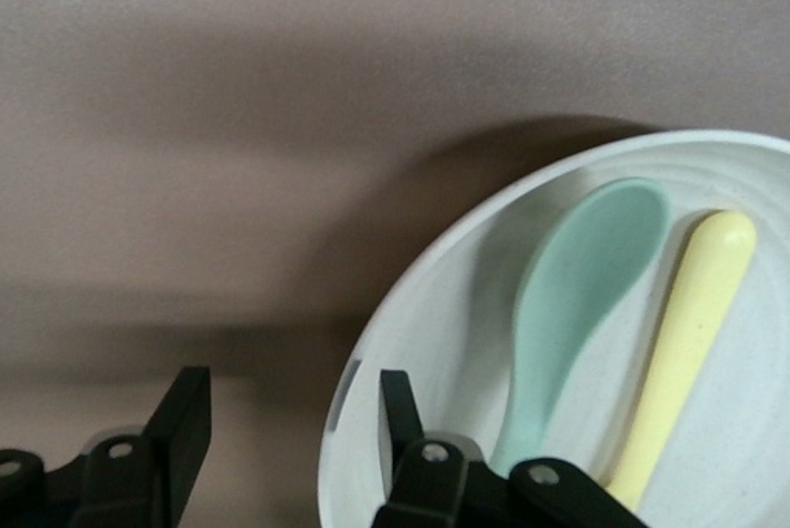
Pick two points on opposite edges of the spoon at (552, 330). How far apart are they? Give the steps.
Physical size ≈ 8.1 cm
Edges: (504, 413), (641, 180)
Size in pixels = sqrt((641 - 504)^2 + (413 - 180)^2) = 270 px
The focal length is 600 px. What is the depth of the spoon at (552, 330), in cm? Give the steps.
Distance = focal length * physical size / size in pixels = 600 * 8.1 / 270 = 18.0 cm
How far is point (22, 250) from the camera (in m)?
0.161
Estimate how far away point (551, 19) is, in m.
0.166
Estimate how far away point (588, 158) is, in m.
0.162
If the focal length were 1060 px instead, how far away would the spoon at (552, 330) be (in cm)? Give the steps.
Distance = focal length * physical size / size in pixels = 1060 * 8.1 / 270 = 31.8 cm
